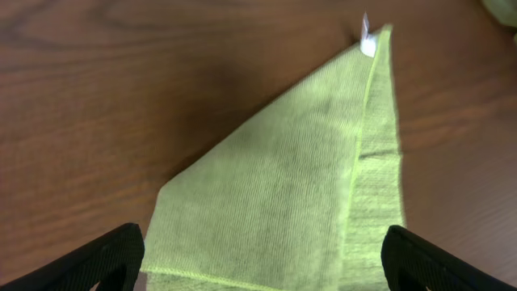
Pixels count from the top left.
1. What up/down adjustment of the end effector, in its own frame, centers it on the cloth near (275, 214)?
8.5 centimeters down.
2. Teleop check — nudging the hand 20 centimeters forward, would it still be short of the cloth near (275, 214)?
No.
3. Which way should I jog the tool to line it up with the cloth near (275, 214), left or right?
Right.
